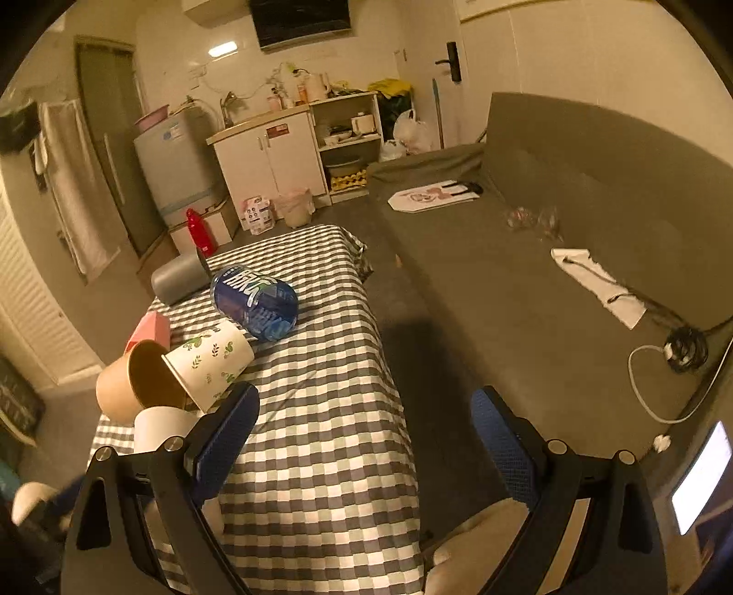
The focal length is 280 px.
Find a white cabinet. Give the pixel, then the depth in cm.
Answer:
(270, 158), 167.3 cm

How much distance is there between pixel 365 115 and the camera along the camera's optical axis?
175.1cm

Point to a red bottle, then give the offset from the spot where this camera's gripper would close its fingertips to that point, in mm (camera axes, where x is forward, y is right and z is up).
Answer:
(196, 231), offset (1520, -1175, 560)

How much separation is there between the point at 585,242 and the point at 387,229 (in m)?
0.65

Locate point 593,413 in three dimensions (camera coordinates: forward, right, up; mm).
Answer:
(333, 379, -177)

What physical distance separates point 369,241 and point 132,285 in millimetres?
1408

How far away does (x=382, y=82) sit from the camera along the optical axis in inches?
63.46

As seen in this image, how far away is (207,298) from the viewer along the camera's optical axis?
40.2 centimetres

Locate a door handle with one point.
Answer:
(451, 57)

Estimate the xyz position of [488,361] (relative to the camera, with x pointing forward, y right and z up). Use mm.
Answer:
(473, 220, -98)

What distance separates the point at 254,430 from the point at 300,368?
76 mm

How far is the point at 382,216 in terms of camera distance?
0.99 m

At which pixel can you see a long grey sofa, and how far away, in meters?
(572, 228), 0.649 meters

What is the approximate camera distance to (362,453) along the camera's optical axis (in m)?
0.19

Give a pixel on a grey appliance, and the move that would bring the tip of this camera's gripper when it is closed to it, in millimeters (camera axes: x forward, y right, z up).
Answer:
(176, 166), offset (1285, -1286, 985)

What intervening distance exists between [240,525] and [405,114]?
224.9 centimetres

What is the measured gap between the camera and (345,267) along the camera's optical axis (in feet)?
1.27

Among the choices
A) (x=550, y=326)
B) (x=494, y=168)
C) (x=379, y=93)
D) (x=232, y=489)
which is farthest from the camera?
(x=379, y=93)

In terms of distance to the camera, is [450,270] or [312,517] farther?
[450,270]

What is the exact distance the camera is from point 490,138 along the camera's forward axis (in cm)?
92.4

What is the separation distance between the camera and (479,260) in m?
0.68

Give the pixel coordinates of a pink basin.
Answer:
(151, 121)

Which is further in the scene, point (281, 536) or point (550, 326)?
point (550, 326)
